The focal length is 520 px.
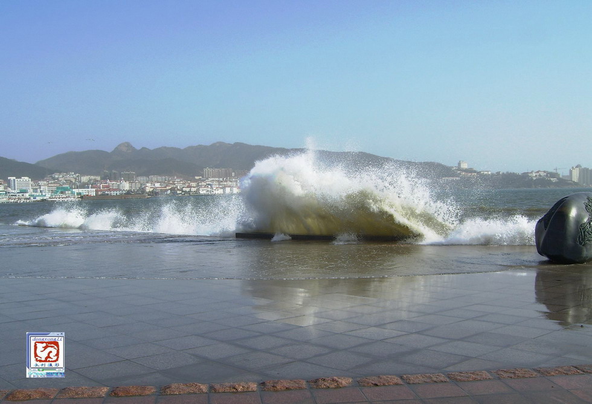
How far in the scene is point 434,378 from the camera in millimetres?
3568

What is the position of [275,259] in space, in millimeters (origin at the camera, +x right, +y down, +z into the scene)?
(-452, 1237, 11312)

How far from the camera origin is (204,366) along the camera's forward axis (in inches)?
156

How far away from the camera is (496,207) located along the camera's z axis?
152 ft

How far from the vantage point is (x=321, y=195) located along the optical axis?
18.4 metres

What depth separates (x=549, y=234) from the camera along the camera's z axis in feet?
31.6

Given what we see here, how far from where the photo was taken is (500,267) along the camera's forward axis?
30.6 feet

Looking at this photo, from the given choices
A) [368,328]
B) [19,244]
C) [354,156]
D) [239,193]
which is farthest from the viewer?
[354,156]

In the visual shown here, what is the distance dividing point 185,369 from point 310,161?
16.2m

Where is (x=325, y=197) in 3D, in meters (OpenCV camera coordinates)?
(1.03, -0.16, 18.28)

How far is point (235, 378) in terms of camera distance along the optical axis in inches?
145

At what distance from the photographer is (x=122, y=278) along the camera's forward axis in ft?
28.6

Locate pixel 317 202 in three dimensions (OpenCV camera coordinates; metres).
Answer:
(0.75, 0.01, 18.36)

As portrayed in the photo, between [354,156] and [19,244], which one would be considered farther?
[354,156]

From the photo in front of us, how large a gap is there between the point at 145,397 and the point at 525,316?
3959 millimetres

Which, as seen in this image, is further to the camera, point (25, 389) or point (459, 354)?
point (459, 354)

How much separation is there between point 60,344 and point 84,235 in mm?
18162

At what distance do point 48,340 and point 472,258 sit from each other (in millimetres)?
8962

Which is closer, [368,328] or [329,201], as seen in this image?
[368,328]

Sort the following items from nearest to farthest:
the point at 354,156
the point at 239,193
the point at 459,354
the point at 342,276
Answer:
1. the point at 459,354
2. the point at 342,276
3. the point at 239,193
4. the point at 354,156

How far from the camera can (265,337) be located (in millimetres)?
4719

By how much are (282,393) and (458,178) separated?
227ft

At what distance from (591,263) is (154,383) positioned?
28.2 feet
